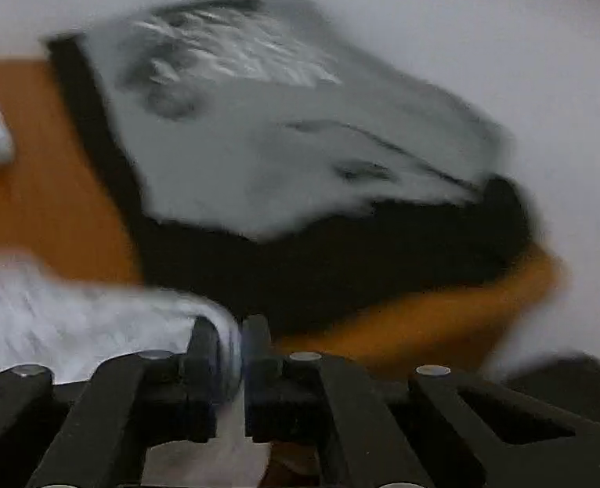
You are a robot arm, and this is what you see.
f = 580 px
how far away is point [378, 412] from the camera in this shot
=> 8.1 centimeters
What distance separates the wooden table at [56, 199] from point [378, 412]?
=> 34.7 centimeters
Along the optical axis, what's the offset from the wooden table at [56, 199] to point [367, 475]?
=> -30.9 centimeters
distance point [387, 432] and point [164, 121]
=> 38.7 centimeters
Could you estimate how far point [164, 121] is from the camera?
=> 42.7 centimeters
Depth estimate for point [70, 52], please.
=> 51.8 centimeters
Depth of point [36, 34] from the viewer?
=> 51.7 centimeters
